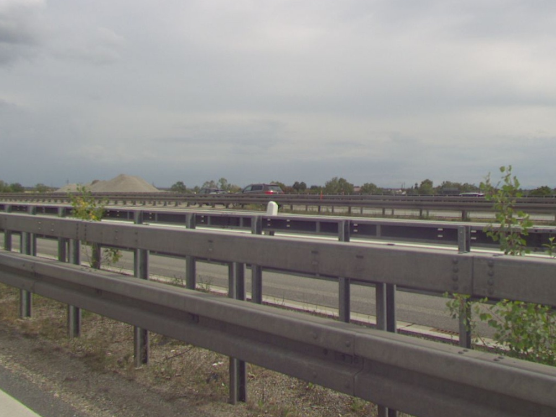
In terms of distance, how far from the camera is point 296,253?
11653 mm

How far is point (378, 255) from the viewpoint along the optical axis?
37.0 feet

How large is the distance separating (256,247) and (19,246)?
5966mm

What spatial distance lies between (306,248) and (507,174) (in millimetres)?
9034

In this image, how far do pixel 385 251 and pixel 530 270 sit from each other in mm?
3369

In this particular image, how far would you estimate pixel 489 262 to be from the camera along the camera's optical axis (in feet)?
32.4

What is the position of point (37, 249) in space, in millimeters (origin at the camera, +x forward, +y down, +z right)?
(13765, 915, -5649)

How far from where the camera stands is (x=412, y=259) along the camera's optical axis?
10630 mm

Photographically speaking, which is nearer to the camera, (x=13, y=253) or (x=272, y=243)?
(x=13, y=253)

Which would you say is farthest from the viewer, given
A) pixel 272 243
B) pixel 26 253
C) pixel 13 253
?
pixel 272 243

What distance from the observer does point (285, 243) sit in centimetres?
1384

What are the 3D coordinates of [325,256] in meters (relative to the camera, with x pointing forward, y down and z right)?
(11.20, 0.95, 0.97)

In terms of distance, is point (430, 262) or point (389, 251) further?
point (389, 251)

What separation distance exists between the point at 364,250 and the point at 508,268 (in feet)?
11.4

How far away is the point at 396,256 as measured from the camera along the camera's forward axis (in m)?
10.8

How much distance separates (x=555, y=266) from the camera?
9.15 m

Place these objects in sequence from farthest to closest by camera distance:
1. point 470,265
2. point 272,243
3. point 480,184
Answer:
point 272,243 → point 470,265 → point 480,184

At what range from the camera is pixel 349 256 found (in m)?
11.1

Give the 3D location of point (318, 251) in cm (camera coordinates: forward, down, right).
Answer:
(1186, 90, 89)

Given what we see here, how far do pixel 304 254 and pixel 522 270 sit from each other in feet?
14.7

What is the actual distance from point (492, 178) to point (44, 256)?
10016 mm

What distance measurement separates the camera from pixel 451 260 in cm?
1024

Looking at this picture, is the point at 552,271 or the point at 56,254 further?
the point at 56,254
